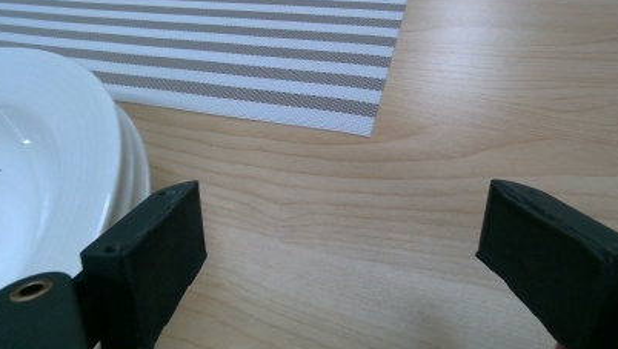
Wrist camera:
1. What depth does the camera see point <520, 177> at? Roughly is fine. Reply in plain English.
16 centimetres.
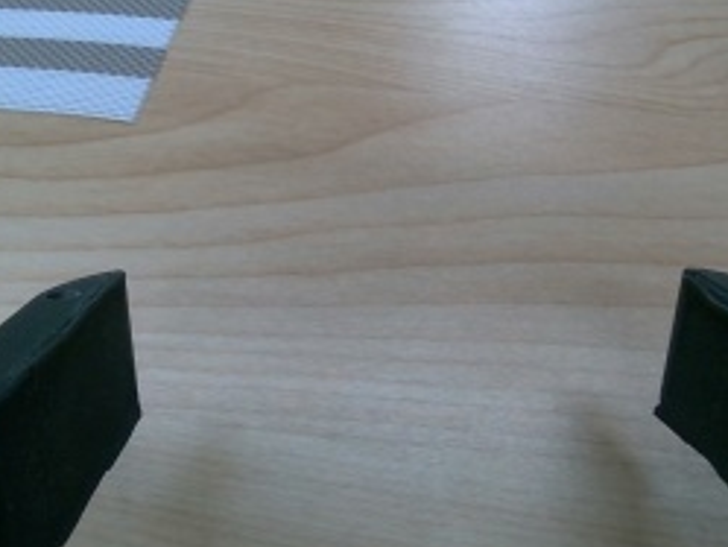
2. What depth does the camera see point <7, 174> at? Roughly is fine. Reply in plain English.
15 centimetres.
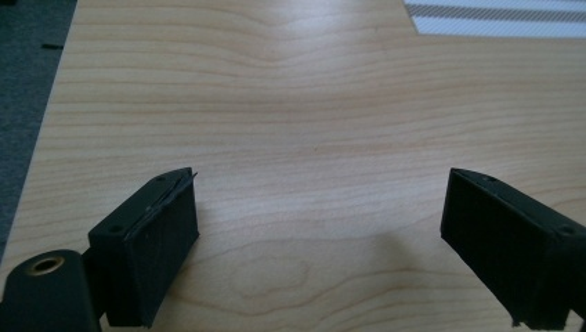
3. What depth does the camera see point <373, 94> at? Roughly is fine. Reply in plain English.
14 centimetres.
